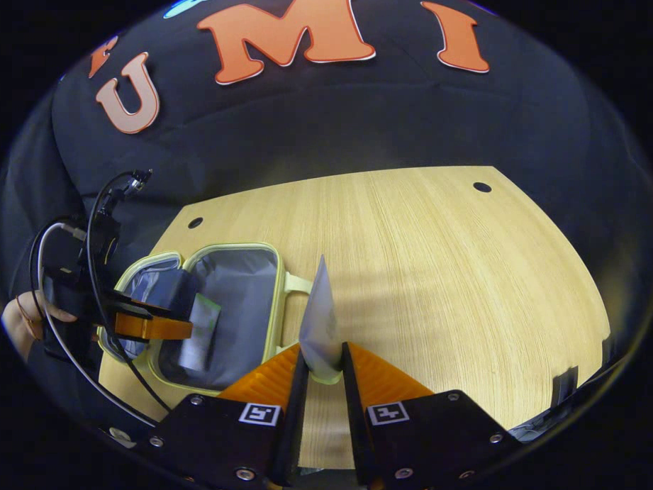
Judging by depth only, is pixel (154, 149) nearer to the viewer than pixel (277, 274)? Answer yes or no.
=> No.
Identify whichever of pixel (416, 249) and pixel (305, 226) lies farther from the camera. Use a full sentence.
=> Seen from the camera, of pixel (416, 249) and pixel (305, 226) the further one is pixel (305, 226).
Distance from camera: which is greater, pixel (154, 268) or pixel (426, 283)? Use a full sentence.
=> In terms of distance to the camera, between pixel (154, 268) and pixel (426, 283) the larger belongs to pixel (154, 268).
Range to pixel (274, 86)? Use a full sentence.
=> Along the camera's viewing axis, pixel (274, 86) is 39.6 centimetres out.
